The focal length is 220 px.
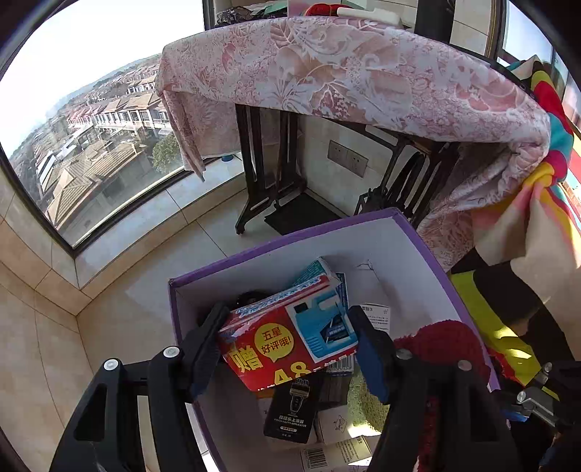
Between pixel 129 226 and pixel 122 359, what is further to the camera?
pixel 129 226

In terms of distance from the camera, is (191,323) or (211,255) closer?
(191,323)

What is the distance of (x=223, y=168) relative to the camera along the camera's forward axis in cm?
94.0

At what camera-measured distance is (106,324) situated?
630mm

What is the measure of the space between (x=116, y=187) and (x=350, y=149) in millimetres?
1013

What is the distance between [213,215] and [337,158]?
55.1cm

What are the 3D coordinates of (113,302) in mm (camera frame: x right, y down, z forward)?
(-700, 211, 680)

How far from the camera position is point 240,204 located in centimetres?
94.4

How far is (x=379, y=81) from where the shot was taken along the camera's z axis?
148mm

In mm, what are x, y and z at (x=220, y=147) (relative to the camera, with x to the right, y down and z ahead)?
(-235, -358, 699)

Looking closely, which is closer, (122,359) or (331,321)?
(331,321)

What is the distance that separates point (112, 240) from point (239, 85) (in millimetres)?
821

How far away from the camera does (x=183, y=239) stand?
0.841 meters

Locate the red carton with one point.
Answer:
(286, 341)

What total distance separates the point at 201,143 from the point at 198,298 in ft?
2.118

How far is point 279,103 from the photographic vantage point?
0.248 meters

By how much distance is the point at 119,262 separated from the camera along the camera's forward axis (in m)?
0.702

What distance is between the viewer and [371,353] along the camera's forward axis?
0.074m

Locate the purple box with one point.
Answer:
(414,238)
